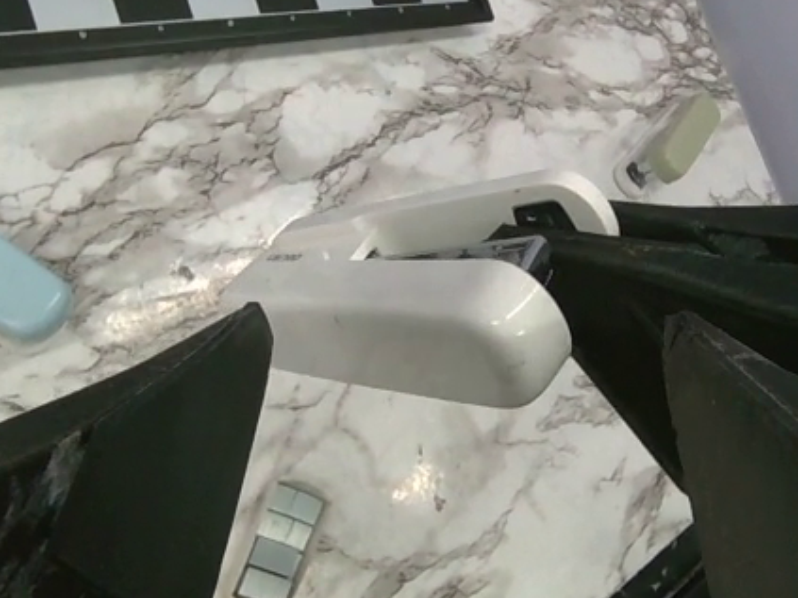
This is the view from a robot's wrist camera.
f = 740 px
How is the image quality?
The picture is a little soft and grainy, with bright glare spots reflecting off the surface.
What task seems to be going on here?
Grasping a white stapler-like object
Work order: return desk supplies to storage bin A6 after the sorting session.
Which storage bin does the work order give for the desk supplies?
The work order gives storage bin A6.
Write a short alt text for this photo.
Dark gripper fingers reach around a white stapler-like object on a marble-patterned surface.
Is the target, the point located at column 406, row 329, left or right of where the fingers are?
Left
